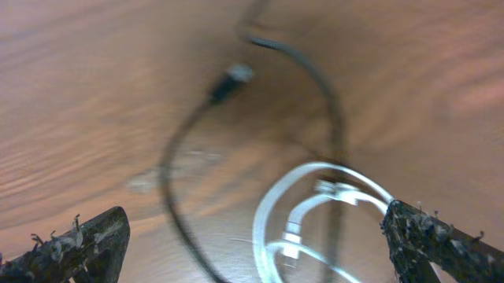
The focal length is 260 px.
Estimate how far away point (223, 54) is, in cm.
23.2
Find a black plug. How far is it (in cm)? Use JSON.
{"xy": [239, 75], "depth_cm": 22.7}
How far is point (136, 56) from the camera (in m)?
0.240
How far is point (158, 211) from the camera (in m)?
0.217
